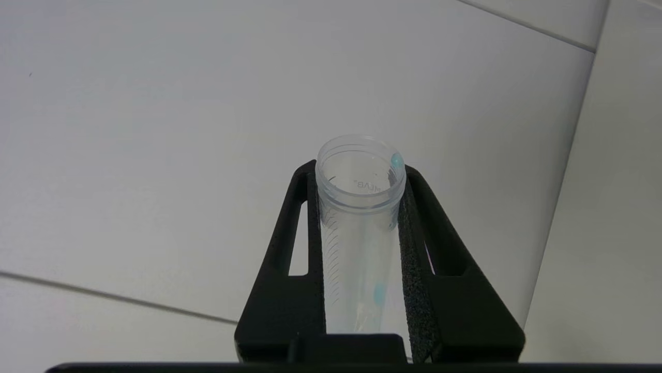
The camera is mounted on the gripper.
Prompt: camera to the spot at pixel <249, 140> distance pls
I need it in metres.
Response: Approximately 0.346 metres.

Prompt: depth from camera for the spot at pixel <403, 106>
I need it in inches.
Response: Approximately 14.4 inches.

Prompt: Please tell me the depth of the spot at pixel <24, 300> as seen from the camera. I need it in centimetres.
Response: Approximately 34.4 centimetres.

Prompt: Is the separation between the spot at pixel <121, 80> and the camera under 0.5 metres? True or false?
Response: True.

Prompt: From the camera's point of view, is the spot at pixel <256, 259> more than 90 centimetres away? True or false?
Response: False.

